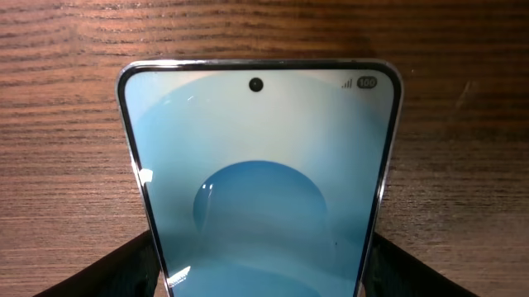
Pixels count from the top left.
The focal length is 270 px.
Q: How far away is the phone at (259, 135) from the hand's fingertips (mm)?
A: Looks like 43 mm.
